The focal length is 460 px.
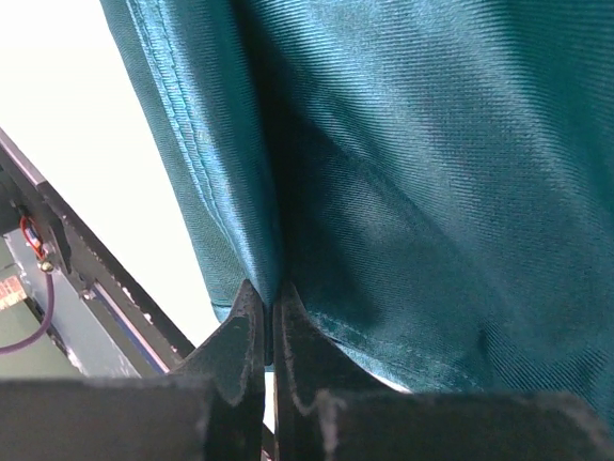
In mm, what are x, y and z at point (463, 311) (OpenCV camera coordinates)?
(38, 20, 114)

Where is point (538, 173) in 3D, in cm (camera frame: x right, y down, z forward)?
(4.1, -1.0, 8.5)

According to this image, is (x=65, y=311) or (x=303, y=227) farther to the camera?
(x=65, y=311)

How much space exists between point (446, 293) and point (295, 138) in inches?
2.22

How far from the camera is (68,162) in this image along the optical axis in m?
0.283

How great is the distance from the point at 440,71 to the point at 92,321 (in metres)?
0.473

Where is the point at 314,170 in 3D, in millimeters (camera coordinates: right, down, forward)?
(2, -16, 127)

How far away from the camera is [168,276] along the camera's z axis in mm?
244

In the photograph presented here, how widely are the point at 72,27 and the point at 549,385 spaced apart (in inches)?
8.45

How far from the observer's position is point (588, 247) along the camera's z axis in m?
0.086

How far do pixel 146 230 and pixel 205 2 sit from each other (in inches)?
5.92

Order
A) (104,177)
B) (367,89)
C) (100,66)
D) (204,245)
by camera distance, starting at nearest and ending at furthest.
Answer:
(367,89), (204,245), (100,66), (104,177)

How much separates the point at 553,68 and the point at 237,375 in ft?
0.230

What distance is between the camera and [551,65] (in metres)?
0.075

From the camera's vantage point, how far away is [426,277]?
117 millimetres

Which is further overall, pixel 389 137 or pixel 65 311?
pixel 65 311

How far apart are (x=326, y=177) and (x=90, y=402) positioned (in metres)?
0.100

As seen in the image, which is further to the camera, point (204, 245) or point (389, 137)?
point (204, 245)

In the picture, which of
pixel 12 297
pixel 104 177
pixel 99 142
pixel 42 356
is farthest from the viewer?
pixel 42 356

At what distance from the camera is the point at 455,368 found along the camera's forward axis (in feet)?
0.412

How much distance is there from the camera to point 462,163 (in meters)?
0.093

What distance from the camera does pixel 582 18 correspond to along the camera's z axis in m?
0.070

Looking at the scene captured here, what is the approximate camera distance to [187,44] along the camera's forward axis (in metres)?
0.111
